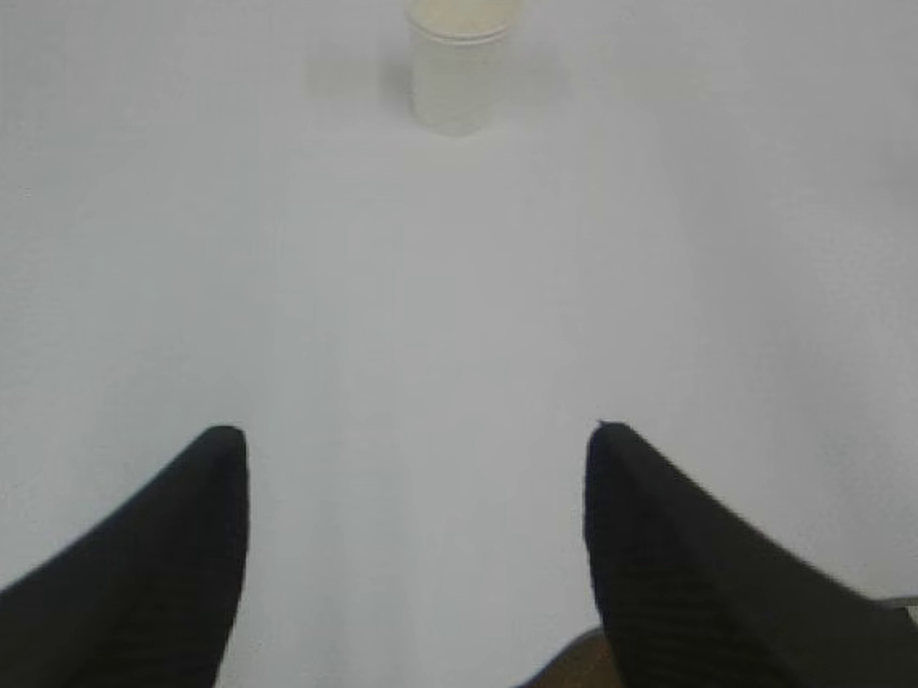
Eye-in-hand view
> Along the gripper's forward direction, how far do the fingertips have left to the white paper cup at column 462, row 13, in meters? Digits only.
0.442
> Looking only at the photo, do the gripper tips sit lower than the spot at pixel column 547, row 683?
no
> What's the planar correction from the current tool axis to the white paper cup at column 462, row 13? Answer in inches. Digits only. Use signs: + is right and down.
1.3, -1.8
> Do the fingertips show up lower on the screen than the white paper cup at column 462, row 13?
yes
